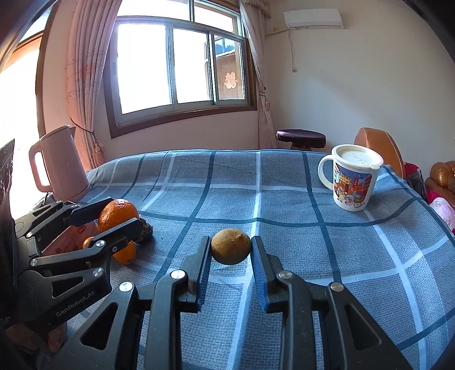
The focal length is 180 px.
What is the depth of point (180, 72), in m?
1.297
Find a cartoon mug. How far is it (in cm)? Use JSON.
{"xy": [357, 165], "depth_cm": 20.8}
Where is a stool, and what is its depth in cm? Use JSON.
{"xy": [302, 139], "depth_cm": 172.1}
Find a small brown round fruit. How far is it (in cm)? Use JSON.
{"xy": [231, 246], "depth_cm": 10.7}
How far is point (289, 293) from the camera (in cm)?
6.3
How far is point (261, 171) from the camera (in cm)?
35.5
